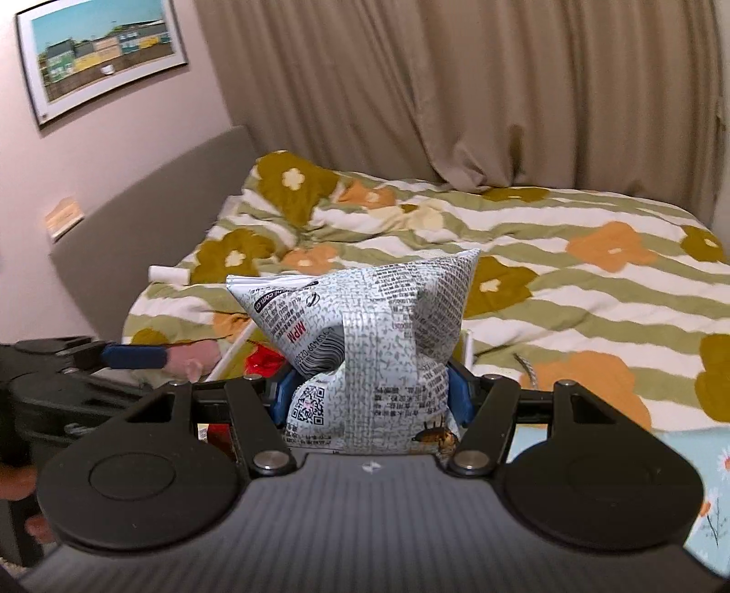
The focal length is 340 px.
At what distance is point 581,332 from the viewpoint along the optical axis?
0.627 m

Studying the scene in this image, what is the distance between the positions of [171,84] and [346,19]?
30.99 inches

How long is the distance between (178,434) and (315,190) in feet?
3.766

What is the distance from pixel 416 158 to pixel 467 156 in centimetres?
23.9

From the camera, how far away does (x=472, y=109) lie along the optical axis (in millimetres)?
1055

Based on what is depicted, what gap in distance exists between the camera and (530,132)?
1003 mm

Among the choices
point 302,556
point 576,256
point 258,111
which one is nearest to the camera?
point 302,556

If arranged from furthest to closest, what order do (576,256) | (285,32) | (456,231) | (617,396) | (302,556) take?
(285,32), (456,231), (576,256), (617,396), (302,556)

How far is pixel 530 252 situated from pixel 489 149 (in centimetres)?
49.6

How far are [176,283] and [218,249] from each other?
0.185m

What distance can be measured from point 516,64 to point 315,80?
0.838 m

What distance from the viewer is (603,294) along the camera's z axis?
0.668 metres

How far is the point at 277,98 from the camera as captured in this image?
137.6cm

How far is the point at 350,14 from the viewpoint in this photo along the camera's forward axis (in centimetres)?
101.8

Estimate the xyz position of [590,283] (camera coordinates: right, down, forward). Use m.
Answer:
(0.541, -0.004, 0.703)

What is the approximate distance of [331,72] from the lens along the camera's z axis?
1.239m

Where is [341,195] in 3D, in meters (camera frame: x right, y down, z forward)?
(-0.098, -0.316, 1.172)

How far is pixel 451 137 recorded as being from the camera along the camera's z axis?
3.777 ft

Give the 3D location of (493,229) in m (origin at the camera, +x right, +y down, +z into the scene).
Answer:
(0.377, -0.167, 0.967)

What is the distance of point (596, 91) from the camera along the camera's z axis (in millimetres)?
864

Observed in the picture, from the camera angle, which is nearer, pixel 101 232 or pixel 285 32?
pixel 101 232

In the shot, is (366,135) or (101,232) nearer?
(101,232)

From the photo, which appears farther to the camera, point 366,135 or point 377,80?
point 366,135
